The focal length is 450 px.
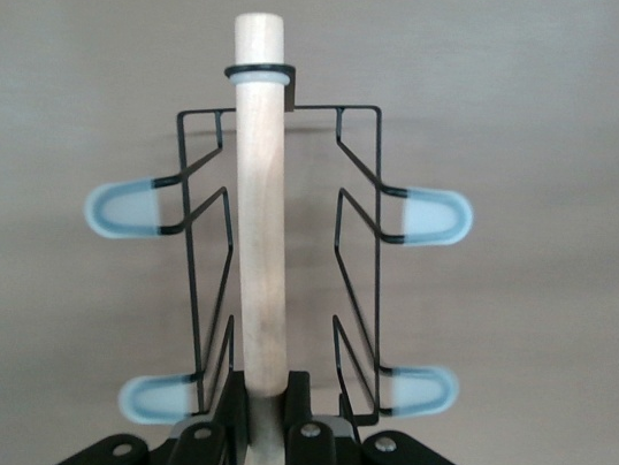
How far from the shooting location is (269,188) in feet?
0.415

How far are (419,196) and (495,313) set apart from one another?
0.296 meters

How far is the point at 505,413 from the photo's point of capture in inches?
17.00

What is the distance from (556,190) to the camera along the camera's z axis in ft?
1.260

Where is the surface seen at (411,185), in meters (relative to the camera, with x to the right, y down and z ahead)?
(0.086, -0.039, 0.379)

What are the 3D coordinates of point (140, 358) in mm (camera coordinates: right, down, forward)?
(-156, 117, 409)

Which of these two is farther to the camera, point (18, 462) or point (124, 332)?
point (18, 462)

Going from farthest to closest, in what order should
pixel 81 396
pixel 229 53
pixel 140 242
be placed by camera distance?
pixel 81 396 > pixel 140 242 > pixel 229 53

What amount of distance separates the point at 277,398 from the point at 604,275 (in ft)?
1.242

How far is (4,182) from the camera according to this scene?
0.369m

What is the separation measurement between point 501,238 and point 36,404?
457 mm

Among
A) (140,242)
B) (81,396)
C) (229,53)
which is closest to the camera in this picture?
(229,53)

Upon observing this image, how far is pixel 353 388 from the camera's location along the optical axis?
396 mm

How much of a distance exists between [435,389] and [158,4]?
337 mm

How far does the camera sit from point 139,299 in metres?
0.396

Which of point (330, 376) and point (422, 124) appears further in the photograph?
point (330, 376)

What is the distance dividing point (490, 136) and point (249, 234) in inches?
12.04

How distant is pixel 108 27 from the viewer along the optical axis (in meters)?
0.344

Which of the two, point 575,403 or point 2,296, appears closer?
point 2,296

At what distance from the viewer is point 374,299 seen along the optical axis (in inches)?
15.83

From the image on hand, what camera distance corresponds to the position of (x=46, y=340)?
40.2 cm

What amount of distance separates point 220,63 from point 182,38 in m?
0.035

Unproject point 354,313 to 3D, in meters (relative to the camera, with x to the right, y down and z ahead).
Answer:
(0.040, 0.073, 0.402)
